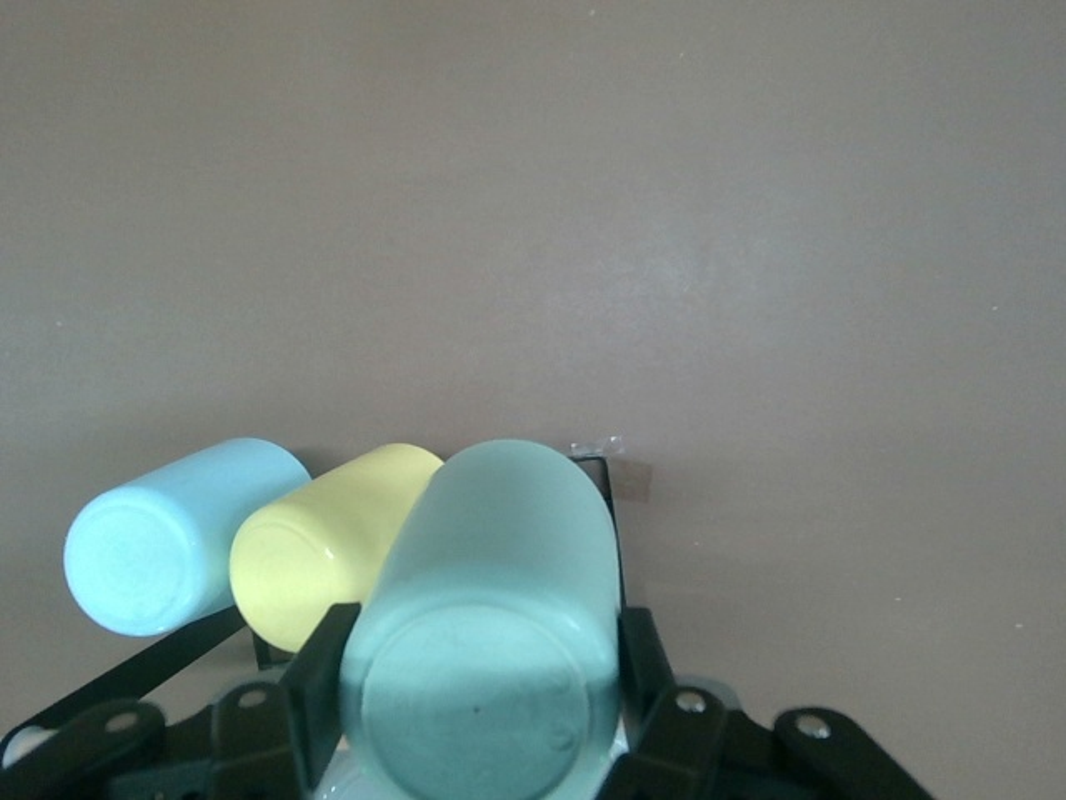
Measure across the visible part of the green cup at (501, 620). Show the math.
Physical size ≈ 5.2 cm
Edges: (358, 620), (617, 620)
Size in the image = 617 - 358 = 259 px
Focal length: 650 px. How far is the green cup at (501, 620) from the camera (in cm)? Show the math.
Depth = focal length * physical size / size in the image = 650 * 5.2 / 259 = 13.1 cm
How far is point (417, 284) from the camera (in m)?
0.39
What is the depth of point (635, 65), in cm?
37.2
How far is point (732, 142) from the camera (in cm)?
37.0
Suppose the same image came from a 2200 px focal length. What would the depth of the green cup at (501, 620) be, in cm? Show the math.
Depth = focal length * physical size / size in the image = 2200 * 5.2 / 259 = 44.2 cm
